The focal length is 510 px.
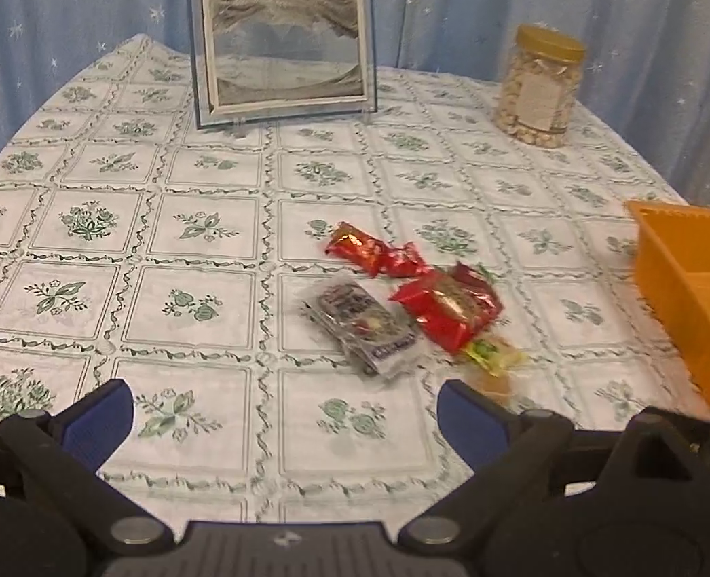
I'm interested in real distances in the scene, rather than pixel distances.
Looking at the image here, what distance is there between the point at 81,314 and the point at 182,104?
0.339 meters

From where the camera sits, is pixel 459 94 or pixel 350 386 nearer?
pixel 350 386

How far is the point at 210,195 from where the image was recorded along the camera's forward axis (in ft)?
1.367

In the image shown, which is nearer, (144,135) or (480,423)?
(480,423)

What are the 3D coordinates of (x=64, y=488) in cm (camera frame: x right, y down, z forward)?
(-4.3, 3.2, 6.4)

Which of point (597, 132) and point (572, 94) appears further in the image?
point (597, 132)

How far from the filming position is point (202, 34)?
0.448 metres

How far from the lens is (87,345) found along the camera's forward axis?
0.287 m

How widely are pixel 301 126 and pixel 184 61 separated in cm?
26.0

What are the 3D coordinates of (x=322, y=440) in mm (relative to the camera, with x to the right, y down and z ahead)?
(-16, 84, 274)

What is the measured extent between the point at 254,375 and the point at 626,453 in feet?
0.800

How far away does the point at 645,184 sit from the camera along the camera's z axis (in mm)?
579

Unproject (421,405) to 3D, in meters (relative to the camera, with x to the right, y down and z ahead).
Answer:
(0.041, 0.071, 0.301)

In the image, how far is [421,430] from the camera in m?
0.288

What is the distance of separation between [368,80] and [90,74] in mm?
377

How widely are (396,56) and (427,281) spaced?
21.94 inches

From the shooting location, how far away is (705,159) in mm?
1090

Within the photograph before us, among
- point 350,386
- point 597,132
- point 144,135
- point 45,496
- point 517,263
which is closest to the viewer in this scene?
point 45,496

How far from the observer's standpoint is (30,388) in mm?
255

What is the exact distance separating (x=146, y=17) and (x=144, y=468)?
70.7 cm

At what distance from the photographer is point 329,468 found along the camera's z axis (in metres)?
0.261

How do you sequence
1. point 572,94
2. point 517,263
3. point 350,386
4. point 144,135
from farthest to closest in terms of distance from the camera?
point 572,94
point 144,135
point 517,263
point 350,386

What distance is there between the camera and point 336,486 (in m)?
0.254
